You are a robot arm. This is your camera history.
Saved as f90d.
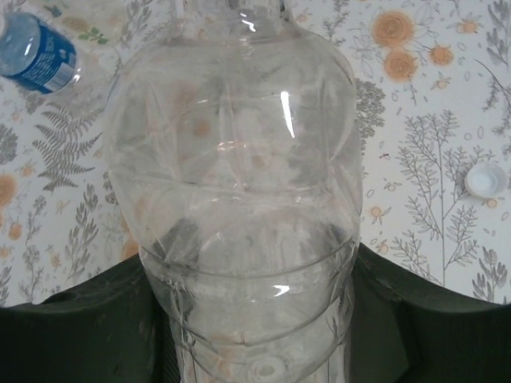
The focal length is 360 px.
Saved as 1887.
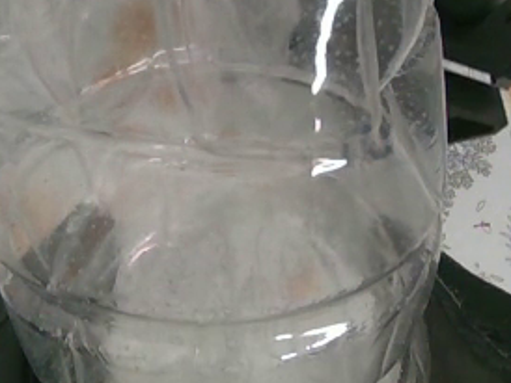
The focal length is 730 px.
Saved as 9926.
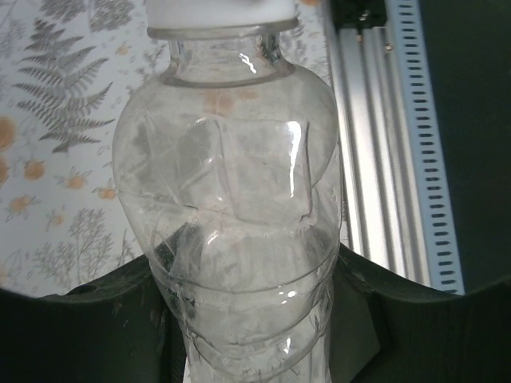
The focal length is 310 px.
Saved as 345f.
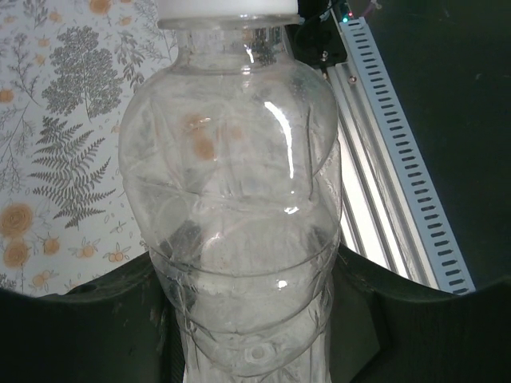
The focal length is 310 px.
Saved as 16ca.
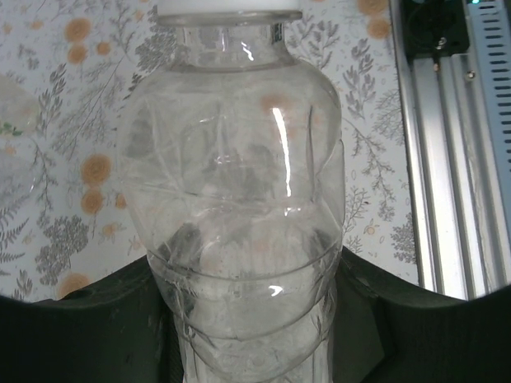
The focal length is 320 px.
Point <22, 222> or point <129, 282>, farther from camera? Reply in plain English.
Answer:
It would be point <22, 222>.
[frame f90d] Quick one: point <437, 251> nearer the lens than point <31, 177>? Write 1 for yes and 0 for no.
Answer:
1
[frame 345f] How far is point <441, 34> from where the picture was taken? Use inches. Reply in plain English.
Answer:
It's about 17.9 inches away.
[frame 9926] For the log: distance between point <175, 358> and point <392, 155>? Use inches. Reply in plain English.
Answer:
Best guess: 13.6 inches.
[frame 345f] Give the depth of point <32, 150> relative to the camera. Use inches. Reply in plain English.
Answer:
Approximately 15.4 inches.
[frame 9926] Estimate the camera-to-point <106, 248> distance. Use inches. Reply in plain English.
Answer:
I'd say 12.5 inches.
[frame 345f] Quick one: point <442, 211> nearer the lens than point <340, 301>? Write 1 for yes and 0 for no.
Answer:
0
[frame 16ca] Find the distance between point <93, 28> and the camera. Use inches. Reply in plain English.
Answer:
Around 17.8 inches.
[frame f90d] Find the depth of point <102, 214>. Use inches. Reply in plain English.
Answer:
Roughly 15.8 inches from the viewpoint.
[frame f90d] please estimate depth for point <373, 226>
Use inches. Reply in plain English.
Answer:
13.0 inches, roughly.
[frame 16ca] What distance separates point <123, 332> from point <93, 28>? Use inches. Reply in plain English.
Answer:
About 19.9 inches, straight-line.
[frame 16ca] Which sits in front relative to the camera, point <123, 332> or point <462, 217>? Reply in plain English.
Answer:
Point <123, 332> is closer to the camera.
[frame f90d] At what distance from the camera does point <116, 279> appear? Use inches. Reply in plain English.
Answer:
It's about 3.5 inches away.
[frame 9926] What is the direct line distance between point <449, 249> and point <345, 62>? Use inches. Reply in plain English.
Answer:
~10.1 inches
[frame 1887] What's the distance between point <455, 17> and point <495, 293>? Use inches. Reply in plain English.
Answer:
About 7.7 inches, straight-line.
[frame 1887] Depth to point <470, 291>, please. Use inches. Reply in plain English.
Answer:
Close to 4.0 inches.
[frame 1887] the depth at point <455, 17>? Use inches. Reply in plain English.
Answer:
About 10.8 inches.
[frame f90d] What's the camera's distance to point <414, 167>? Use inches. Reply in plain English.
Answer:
The depth is 13.0 inches.
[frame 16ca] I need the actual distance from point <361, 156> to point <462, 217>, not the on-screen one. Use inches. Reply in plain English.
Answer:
Estimated: 4.9 inches.
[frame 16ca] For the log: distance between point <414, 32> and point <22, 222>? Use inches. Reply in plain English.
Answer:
I'd say 20.9 inches.
